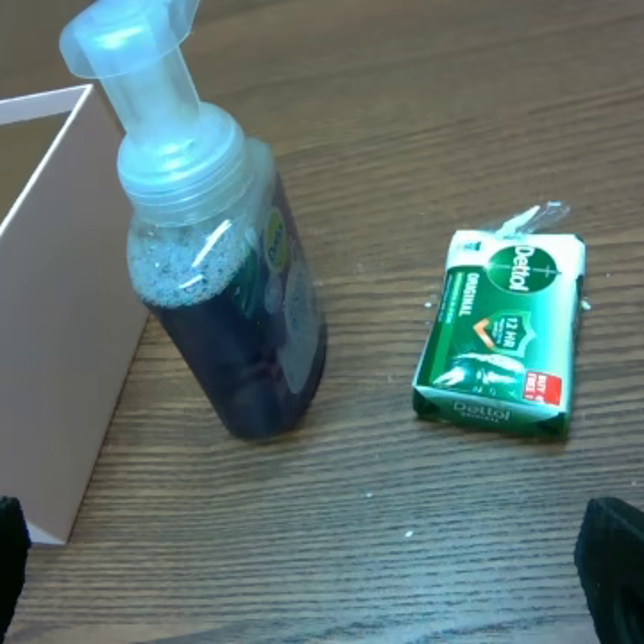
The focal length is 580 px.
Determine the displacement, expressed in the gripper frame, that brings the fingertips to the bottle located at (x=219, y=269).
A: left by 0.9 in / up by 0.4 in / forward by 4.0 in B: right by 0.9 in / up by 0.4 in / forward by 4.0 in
A
